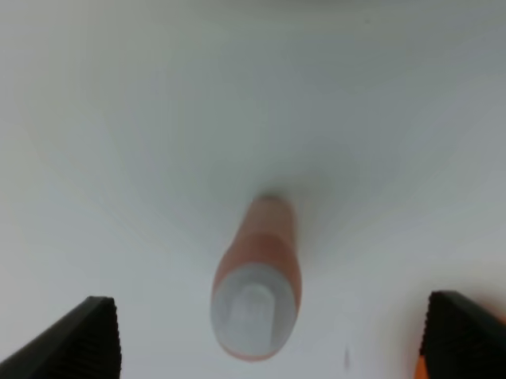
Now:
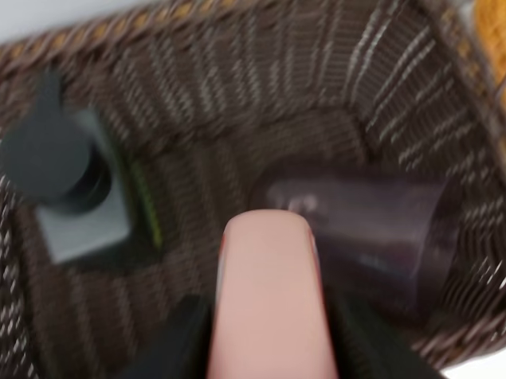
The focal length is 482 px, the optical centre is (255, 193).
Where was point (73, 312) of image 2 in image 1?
out of view
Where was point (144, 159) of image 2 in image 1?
out of view
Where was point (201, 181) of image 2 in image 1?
out of view
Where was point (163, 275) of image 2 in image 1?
out of view
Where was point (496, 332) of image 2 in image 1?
out of view
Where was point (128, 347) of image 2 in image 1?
out of view
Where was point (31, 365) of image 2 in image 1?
out of view
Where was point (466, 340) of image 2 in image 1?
out of view
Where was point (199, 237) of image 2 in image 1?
out of view
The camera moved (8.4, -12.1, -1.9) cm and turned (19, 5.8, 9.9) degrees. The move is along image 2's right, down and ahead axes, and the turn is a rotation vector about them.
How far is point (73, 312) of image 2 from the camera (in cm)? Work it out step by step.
In image 1: out of view, so can't triangulate
Depth ≈ 29.8 cm
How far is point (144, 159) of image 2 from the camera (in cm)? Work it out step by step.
In image 1: out of view, so can't triangulate
Depth ≈ 31.4 cm
